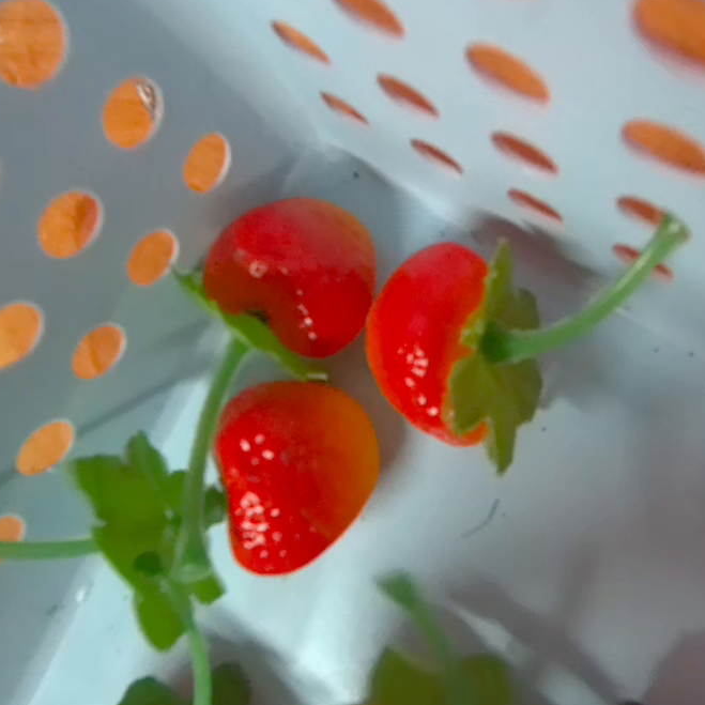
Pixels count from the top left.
| grip width for the red strawberry at [297, 444] | 2.2 cm |
